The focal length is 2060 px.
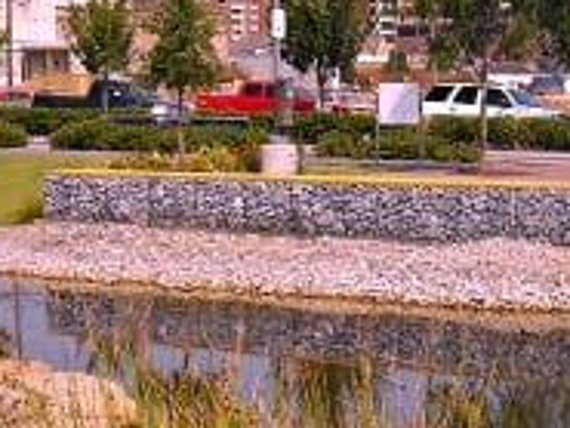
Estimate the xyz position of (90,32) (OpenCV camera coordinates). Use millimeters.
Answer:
(-4717, -4434, 50807)

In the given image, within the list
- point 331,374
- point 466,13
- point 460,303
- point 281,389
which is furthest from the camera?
point 466,13

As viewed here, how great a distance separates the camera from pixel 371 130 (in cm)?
4120

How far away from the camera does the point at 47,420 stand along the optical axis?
7.18 m

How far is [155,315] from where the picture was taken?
2146 cm

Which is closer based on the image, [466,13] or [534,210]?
[534,210]

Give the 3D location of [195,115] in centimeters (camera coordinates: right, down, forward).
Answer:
(-214, -237, 4996)

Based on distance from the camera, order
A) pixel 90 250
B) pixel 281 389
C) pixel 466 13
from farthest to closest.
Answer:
pixel 466 13 > pixel 90 250 > pixel 281 389

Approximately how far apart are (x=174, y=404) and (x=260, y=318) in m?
14.3

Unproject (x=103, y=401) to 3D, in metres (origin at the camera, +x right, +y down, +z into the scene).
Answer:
(-0.69, 0.72, 7.93)

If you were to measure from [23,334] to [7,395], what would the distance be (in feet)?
32.6

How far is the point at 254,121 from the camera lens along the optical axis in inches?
1666

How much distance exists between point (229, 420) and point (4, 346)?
468 inches

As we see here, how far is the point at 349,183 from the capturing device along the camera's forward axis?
2649cm

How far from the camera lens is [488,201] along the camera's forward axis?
25013 mm

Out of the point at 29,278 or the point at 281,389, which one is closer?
the point at 281,389

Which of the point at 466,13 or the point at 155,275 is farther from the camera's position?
the point at 466,13

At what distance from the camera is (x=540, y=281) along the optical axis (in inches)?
883

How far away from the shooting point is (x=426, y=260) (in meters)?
24.0

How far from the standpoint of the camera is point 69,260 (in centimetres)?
2659

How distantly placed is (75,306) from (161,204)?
6042mm

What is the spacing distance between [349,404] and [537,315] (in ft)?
43.7

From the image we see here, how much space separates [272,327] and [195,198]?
7.46 m
